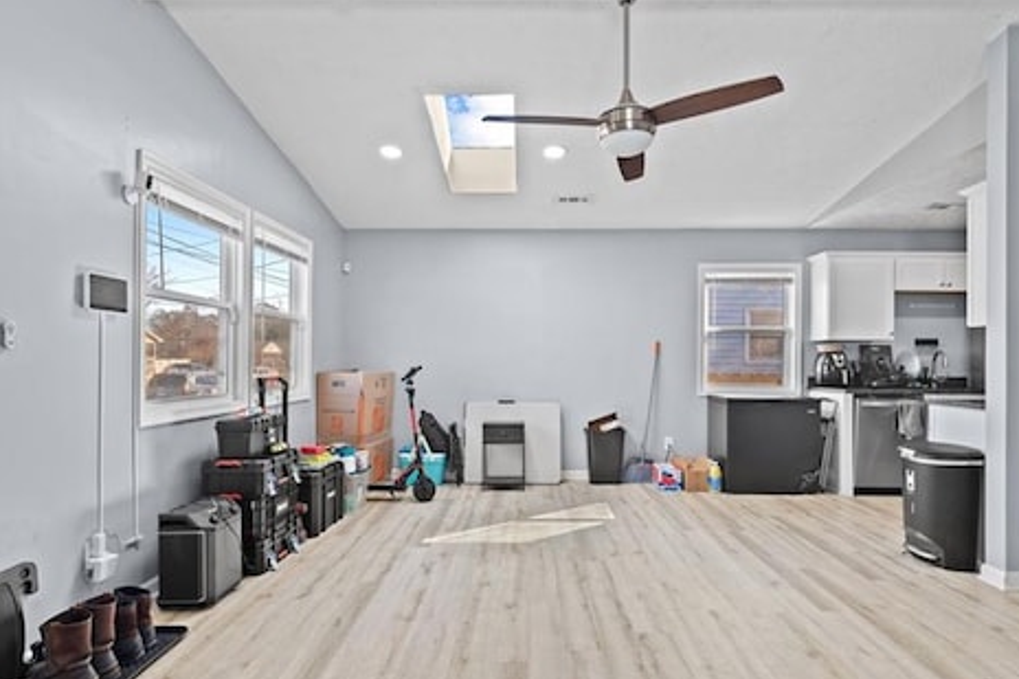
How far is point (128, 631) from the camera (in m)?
2.492
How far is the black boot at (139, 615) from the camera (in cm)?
260.4
